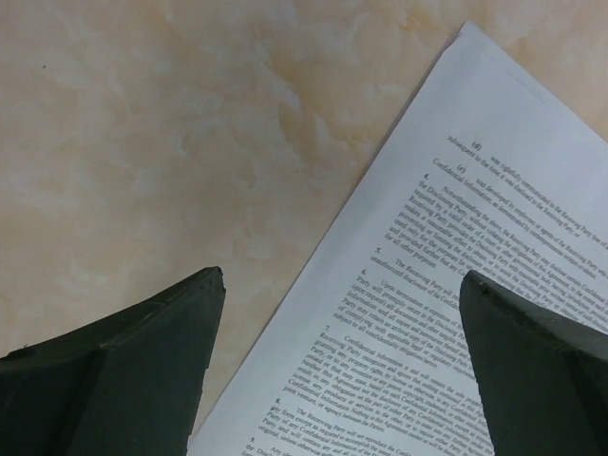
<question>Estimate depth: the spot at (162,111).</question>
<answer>0.178 m</answer>
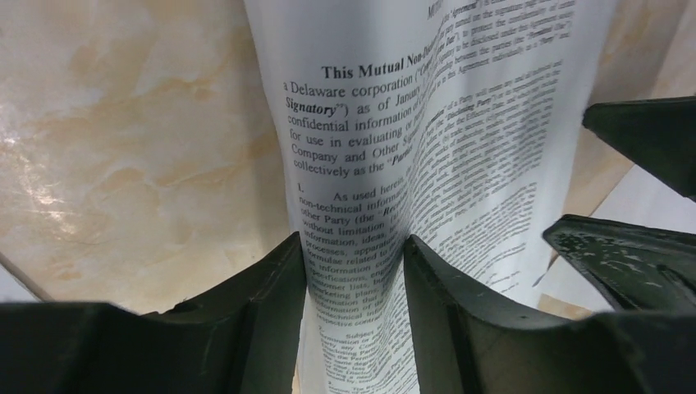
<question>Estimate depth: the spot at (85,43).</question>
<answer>0.100 m</answer>
